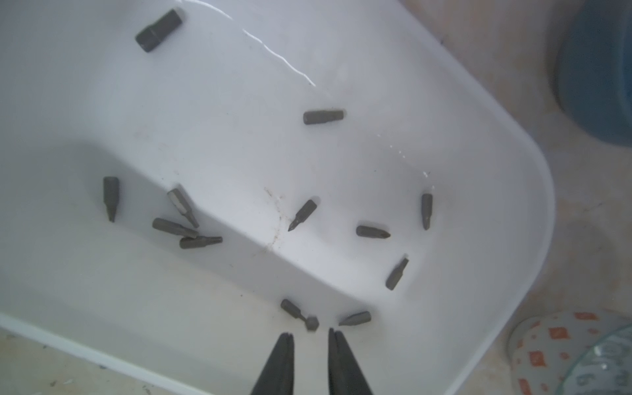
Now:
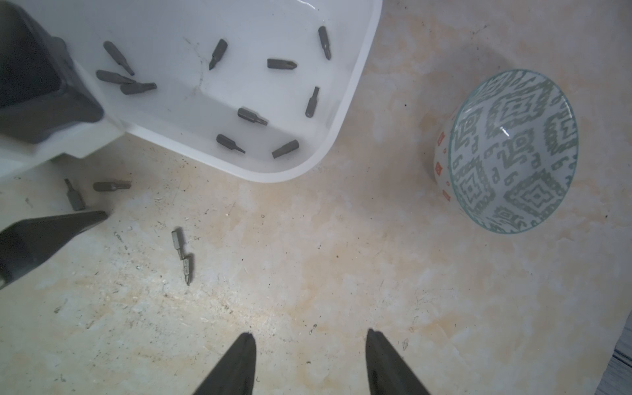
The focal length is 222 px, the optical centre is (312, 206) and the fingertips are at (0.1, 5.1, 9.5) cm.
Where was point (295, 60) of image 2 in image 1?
[388, 227]
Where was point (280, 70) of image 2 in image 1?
[370, 239]
